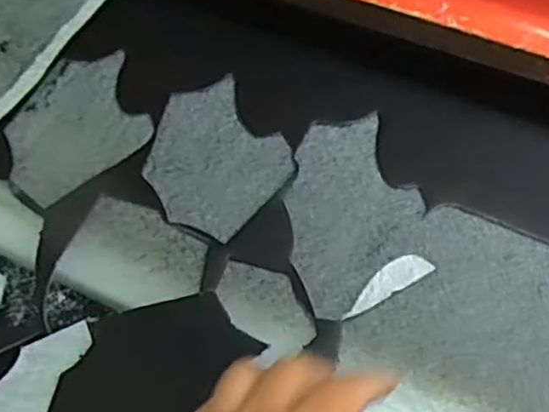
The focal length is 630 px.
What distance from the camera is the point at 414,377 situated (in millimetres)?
364

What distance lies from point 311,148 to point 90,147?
15.9 centimetres

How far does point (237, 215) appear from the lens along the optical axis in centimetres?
43.4

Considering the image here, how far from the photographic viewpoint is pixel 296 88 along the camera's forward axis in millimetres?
489

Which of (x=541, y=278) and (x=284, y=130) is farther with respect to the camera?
(x=284, y=130)

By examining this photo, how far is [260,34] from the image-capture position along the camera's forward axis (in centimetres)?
50.3

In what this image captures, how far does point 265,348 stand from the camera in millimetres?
380

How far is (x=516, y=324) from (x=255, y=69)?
0.268 meters

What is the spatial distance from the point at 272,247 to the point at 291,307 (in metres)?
0.044

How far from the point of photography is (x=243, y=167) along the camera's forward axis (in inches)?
17.94

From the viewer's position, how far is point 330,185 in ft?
1.449

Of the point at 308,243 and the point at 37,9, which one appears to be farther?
the point at 37,9

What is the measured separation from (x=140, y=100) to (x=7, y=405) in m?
0.232

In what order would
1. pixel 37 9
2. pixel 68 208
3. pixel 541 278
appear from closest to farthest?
pixel 541 278, pixel 68 208, pixel 37 9

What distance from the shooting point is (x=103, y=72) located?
1.681 feet

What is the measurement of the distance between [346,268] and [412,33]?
16.9 centimetres

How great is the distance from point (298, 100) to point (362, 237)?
4.96 inches

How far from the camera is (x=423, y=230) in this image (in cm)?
41.7

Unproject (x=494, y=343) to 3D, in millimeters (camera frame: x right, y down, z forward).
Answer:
(133, 83, 372)

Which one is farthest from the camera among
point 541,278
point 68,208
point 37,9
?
point 37,9

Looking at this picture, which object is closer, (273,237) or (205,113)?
(273,237)

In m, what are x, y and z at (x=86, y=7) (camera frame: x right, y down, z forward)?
(-0.153, -0.163, 0.544)

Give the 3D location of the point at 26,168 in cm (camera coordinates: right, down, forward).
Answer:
(-17.4, -2.6, 46.6)
